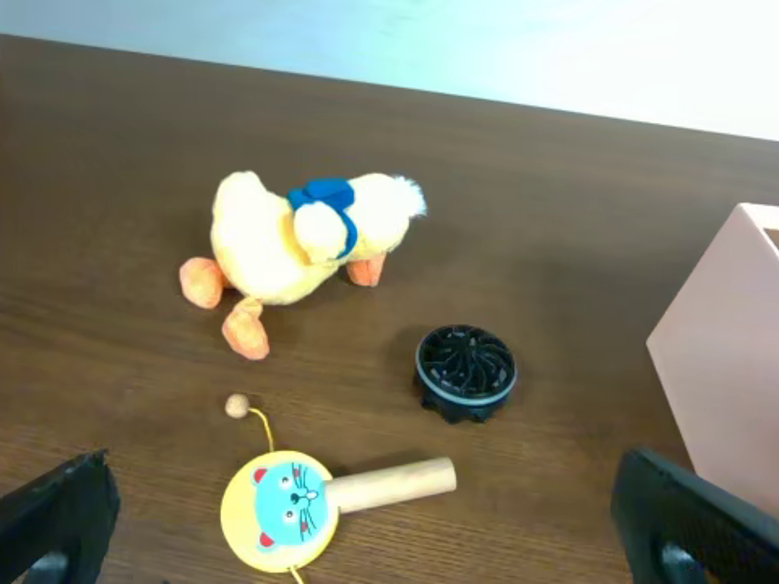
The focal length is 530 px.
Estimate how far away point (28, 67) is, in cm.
55.4
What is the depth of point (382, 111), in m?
0.535
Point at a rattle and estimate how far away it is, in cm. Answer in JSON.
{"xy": [286, 500], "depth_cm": 22.1}
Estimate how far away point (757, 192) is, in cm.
47.3
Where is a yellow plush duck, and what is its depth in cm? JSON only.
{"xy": [286, 237], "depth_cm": 28.0}
